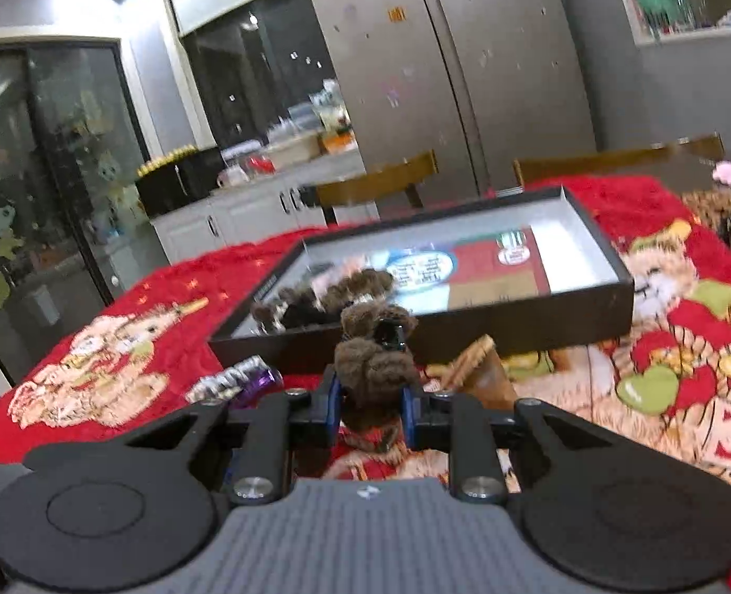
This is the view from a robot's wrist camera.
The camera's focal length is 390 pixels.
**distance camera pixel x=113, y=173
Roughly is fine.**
I'd say 194 cm.

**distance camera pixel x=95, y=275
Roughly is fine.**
I'd say 172 cm.

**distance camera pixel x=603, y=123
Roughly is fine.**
I'd say 122 cm.

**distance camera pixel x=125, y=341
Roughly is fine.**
I'd say 49 cm.

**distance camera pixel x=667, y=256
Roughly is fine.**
I'd say 26 cm.

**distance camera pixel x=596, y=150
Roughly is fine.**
I'd say 125 cm.

